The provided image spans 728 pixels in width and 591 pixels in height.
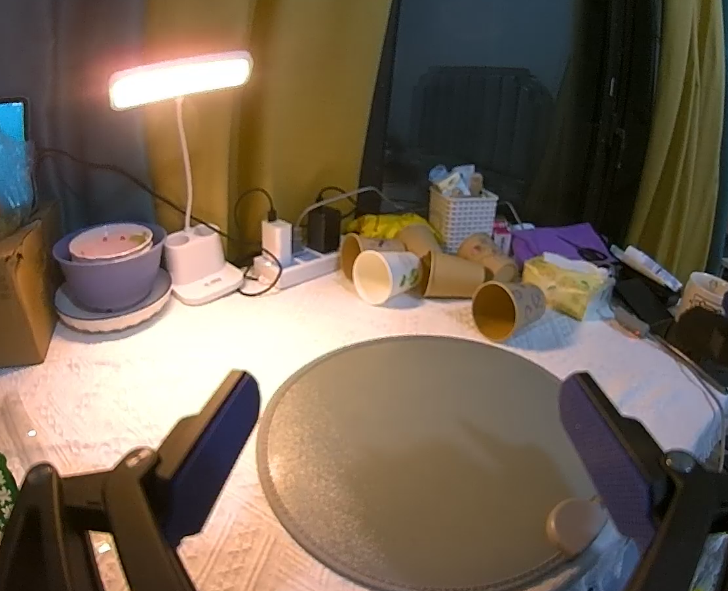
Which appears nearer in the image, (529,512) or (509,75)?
(529,512)

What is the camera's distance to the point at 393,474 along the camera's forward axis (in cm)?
29.4

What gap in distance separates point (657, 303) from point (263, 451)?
1.942ft

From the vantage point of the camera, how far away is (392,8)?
1.864 feet

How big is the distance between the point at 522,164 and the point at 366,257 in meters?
0.729

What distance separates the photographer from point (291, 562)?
0.726ft

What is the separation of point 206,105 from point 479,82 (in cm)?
63.7

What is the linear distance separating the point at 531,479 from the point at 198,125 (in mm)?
548

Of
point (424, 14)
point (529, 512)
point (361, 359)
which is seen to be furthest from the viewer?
point (424, 14)

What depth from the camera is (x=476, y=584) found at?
0.672 ft

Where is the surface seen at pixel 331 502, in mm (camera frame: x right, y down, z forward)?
(-27, 153, 268)

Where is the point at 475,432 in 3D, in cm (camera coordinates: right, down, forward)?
(9.7, 12.4, 33.7)

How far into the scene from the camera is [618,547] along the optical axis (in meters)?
0.230

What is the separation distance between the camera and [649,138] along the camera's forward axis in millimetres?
890

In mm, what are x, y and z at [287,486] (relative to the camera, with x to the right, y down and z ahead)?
(-60, 145, 278)

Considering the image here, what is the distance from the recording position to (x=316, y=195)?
630mm

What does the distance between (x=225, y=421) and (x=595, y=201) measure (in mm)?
1260

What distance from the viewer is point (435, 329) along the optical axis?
49.9 cm

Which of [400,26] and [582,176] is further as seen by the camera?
[582,176]

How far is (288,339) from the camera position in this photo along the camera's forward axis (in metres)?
0.463

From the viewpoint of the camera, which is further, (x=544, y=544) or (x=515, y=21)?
(x=515, y=21)

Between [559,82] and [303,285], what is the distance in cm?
100.7

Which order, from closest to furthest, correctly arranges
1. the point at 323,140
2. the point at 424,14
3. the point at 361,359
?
the point at 361,359, the point at 323,140, the point at 424,14
